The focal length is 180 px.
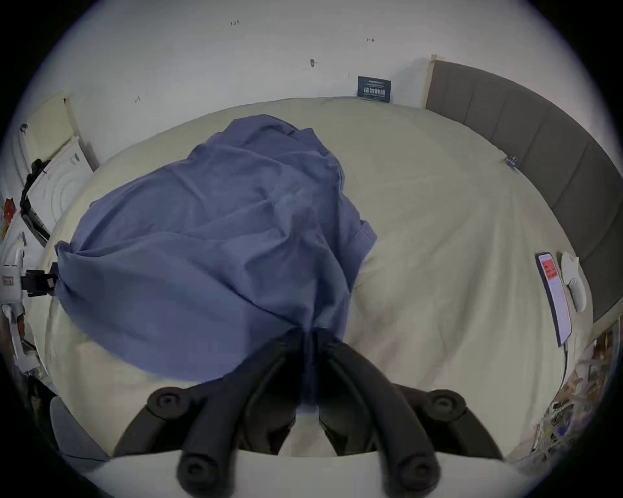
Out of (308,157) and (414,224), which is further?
(308,157)

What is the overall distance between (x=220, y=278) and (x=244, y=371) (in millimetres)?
100

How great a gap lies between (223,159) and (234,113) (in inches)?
21.12

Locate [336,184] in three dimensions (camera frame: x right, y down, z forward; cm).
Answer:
(2.8, -7.2, 19.7)

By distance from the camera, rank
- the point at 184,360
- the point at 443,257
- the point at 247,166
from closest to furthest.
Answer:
the point at 184,360 → the point at 443,257 → the point at 247,166

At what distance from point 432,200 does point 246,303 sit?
0.773ft

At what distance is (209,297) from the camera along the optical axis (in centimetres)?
13.5

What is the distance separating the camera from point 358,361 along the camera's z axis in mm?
69

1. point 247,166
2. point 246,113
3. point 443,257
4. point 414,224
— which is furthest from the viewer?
point 246,113

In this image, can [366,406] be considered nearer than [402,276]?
Yes

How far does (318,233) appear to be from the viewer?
0.520ft

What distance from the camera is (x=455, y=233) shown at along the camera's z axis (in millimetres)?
166

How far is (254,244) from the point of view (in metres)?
0.154

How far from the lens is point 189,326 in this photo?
4.83 inches

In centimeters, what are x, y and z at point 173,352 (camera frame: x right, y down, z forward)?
(-11.5, 8.6, 10.8)

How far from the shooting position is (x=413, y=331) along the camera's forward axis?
117 mm

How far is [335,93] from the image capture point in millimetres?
683

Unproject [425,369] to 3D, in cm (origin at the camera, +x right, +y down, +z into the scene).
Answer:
(8.3, 8.8, 10.0)

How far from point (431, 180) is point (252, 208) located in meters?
0.244

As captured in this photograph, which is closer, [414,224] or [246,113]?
[414,224]

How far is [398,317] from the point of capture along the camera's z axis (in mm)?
124

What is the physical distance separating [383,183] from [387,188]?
0.040 feet

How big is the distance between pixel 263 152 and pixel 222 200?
0.089 m
